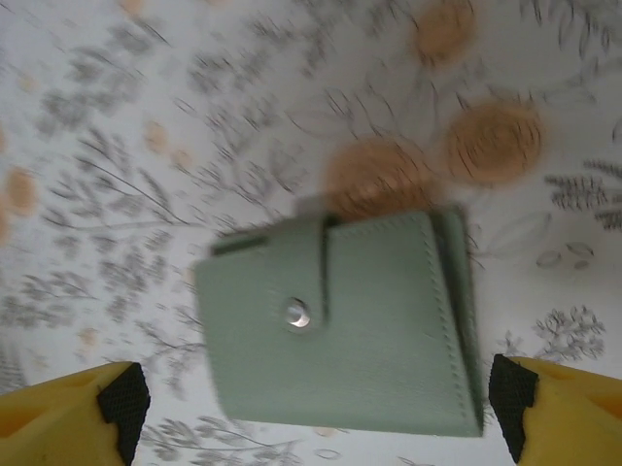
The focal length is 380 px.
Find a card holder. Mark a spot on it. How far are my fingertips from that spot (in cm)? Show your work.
Where the fingertips would meet: pixel (318, 377), depth ≈ 9.3 cm
Card holder: pixel (340, 325), depth ≈ 13.2 cm
Forward = object depth - fingertip depth = 13.2 - 9.3 = 3.9 cm
Right of the fingertips ≈ 0.8 cm
Down from the fingertips ≈ -0.3 cm
Straight-line distance = √(forward² + right² + down²) = √(3.9² + 0.8² + (-0.3)²) = 4.0 cm
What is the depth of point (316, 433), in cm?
16.4
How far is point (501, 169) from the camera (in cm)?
11.8
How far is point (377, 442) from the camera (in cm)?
15.2
